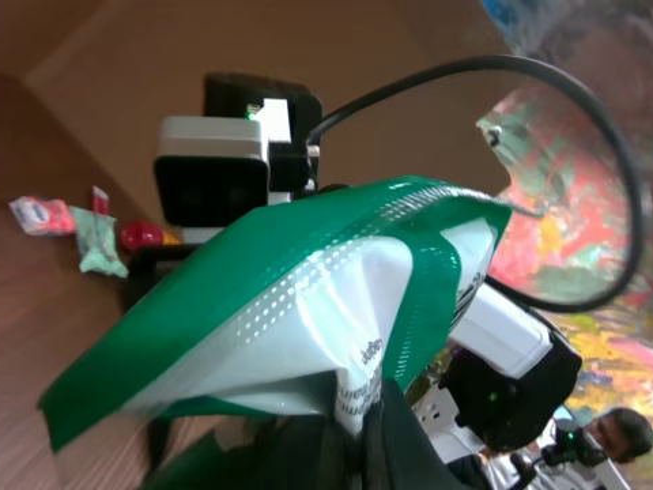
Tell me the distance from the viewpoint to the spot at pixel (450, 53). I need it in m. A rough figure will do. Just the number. 0.90
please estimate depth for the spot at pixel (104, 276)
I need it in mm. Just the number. 715
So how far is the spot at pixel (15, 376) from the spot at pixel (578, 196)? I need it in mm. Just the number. 2937
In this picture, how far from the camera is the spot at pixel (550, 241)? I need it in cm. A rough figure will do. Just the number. 271
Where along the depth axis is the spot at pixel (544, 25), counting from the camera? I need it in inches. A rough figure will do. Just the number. 99
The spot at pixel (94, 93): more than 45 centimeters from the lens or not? yes
